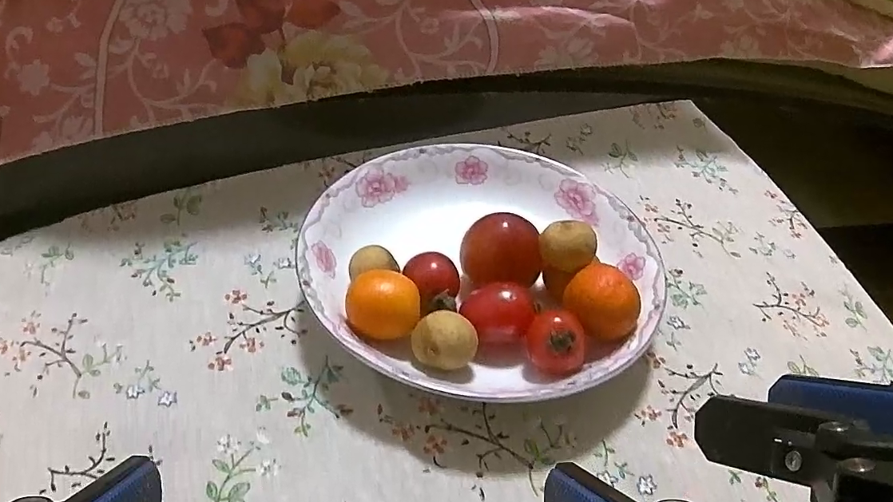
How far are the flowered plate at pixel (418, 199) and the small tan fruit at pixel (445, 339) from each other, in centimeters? roughly 12.2 centimeters
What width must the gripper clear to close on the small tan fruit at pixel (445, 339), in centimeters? 2.8 centimeters or so.
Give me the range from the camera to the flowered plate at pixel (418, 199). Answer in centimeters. Depth: 34.3 centimeters.
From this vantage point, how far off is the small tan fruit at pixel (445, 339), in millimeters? I'd say 251 millimeters.
